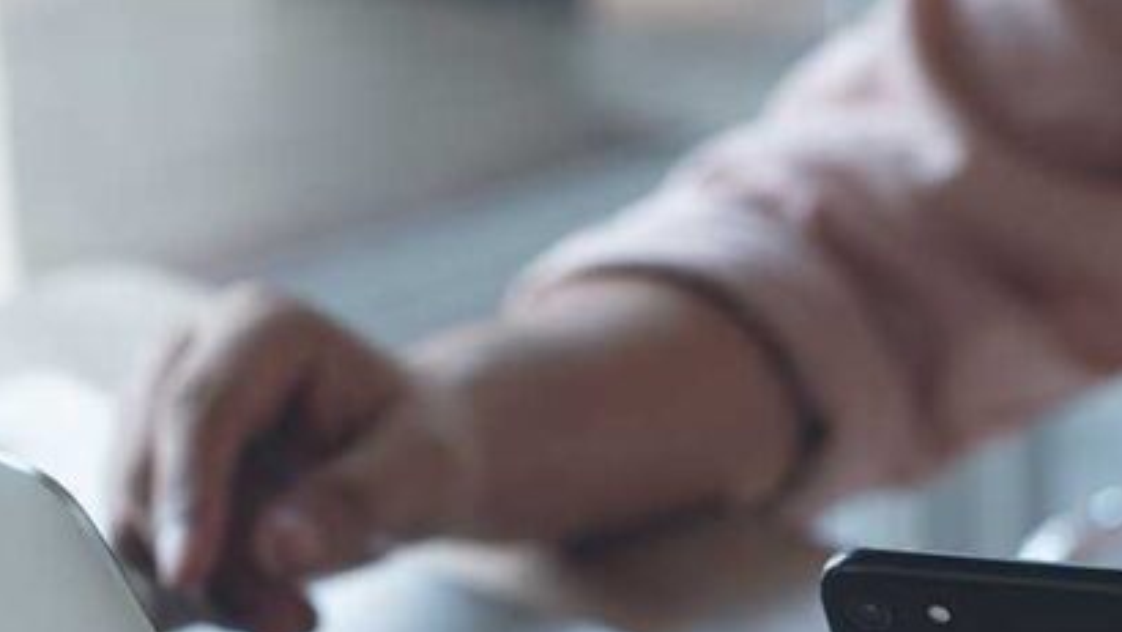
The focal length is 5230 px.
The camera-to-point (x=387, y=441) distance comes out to 4 feet.
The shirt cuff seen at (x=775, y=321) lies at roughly 5 feet from the camera.
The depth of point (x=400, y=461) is 4 feet.
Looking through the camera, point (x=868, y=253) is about 5 feet away.
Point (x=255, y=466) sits 4 feet from the camera.
